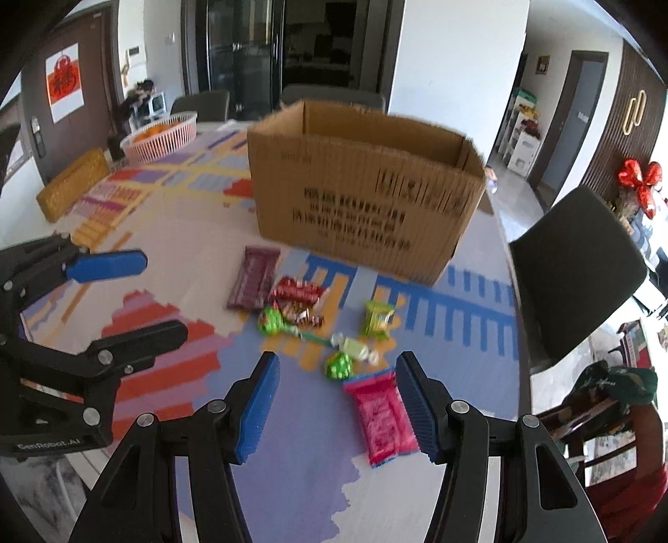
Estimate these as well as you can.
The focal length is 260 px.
- What distance separates pixel x=299, y=249 from pixel x=218, y=85?
(A) 704.6 centimeters
(B) 304.9 centimeters
(C) 200.6 centimeters
(D) 463.5 centimeters
- (C)
- Need to know if pixel x=373, y=153 is further from the camera than pixel x=159, y=242.
(A) No
(B) Yes
- (A)
- Compute the depth of pixel x=218, y=85 in camera coordinates.
(A) 135.4 centimeters
(B) 260.2 centimeters
- (A)
- How far does the camera sit from pixel x=299, y=249?
(A) 58.5 centimeters
(B) 32.3 centimeters
(C) 17.8 centimeters
- (B)
- Quick check: how far is pixel x=233, y=239 from pixel x=373, y=153?
(A) 4.6 centimeters
(B) 22.4 centimeters
(C) 10.2 centimeters
(D) 2.1 centimeters
- (B)
- Find the depth of pixel x=490, y=252.
(A) 35.2 centimeters
(B) 69.6 centimeters
- (A)
